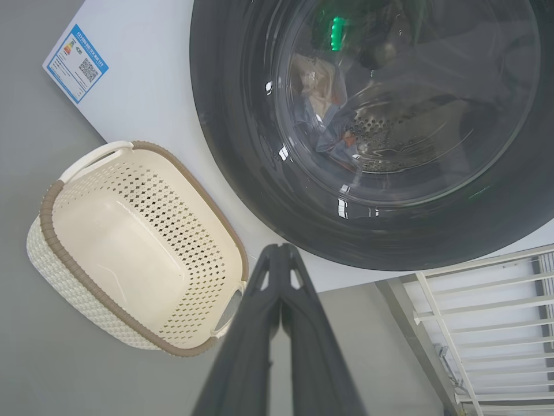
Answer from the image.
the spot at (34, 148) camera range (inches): 16
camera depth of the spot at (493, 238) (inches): 13
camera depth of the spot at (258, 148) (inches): 15
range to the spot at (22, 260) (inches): 14
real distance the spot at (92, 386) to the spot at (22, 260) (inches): 7
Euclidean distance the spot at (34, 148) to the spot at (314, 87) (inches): 16
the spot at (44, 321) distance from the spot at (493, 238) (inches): 22
